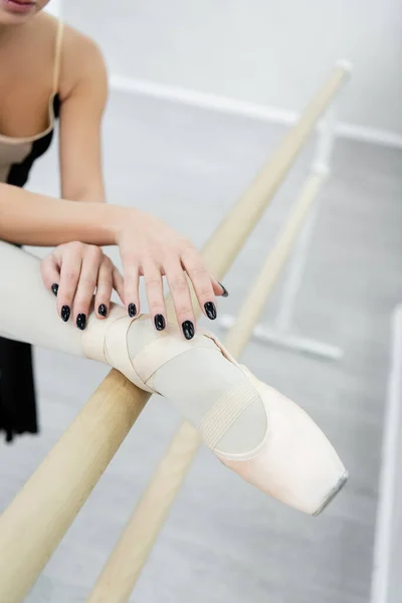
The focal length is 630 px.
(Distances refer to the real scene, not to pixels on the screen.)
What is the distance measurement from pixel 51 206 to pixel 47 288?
12 cm

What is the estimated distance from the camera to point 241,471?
38 centimetres

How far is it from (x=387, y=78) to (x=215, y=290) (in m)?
3.36

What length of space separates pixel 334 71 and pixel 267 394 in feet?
3.56

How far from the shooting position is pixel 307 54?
3482 mm

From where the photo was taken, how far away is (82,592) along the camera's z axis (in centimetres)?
110

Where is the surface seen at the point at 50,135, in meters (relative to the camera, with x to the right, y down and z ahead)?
(-0.18, -0.20, 0.76)

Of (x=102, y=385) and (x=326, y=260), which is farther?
(x=326, y=260)

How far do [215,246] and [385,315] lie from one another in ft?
5.17

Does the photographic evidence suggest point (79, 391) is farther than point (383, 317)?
No

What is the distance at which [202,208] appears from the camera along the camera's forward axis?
8.23 feet

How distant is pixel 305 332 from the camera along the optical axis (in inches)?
74.8

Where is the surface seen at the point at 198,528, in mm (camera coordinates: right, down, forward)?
(-5, 452, 1248)

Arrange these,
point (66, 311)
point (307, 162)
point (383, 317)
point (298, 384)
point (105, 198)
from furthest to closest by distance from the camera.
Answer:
point (307, 162) → point (383, 317) → point (298, 384) → point (105, 198) → point (66, 311)

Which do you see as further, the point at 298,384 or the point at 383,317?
the point at 383,317

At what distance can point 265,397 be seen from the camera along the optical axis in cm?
40

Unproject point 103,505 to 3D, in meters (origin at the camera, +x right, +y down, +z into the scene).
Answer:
(-0.20, 0.41, 1.26)

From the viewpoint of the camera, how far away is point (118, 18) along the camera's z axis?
359 cm

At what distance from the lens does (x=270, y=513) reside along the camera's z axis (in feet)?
4.27

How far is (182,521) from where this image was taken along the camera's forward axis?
4.13ft

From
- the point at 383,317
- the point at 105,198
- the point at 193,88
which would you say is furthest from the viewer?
the point at 193,88

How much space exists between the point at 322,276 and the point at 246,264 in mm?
267

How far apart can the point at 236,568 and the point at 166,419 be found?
41 centimetres
